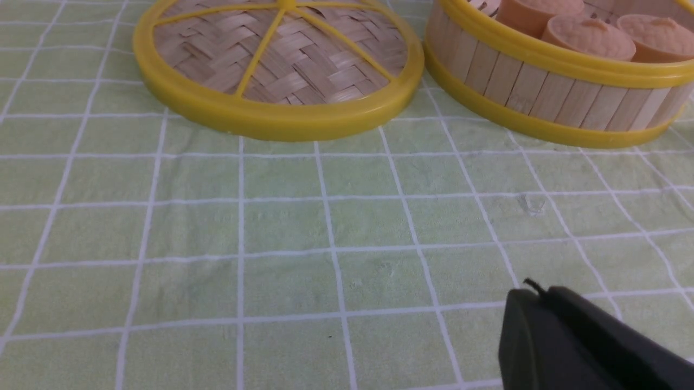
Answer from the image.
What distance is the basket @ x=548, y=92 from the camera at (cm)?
Roughly 32.9 centimeters.
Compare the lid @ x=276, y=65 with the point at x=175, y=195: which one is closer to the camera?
The point at x=175, y=195.
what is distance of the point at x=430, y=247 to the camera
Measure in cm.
Roughly 26.9 centimeters.
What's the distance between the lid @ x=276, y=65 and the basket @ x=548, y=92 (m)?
Roughly 0.183 meters.
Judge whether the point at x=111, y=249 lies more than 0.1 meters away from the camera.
Yes.
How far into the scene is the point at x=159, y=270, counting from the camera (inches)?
Roughly 9.4 inches.
